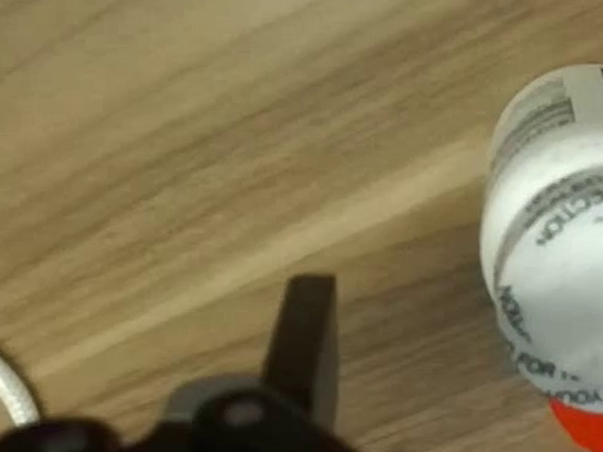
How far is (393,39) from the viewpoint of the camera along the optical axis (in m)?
0.234

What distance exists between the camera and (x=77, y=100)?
257mm

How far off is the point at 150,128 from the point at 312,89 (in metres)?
0.043

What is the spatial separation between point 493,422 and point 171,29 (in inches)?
5.13

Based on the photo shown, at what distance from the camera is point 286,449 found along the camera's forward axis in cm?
11.0

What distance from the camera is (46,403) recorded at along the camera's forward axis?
291 millimetres

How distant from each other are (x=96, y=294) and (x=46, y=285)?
1.4 centimetres

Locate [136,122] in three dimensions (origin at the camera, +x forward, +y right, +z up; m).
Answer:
(0.255, -0.040, 0.026)

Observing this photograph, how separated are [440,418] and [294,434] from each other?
0.162 metres

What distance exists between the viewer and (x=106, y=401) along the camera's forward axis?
287 millimetres

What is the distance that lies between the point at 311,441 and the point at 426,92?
0.460 feet

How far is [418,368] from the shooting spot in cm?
26.4

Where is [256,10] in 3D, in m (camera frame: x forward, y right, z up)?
(0.239, -0.010, 0.051)

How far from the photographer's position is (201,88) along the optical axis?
0.816 feet

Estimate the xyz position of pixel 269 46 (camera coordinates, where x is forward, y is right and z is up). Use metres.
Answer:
(0.241, -0.007, 0.043)

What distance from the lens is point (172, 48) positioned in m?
0.246

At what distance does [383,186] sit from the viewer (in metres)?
0.248
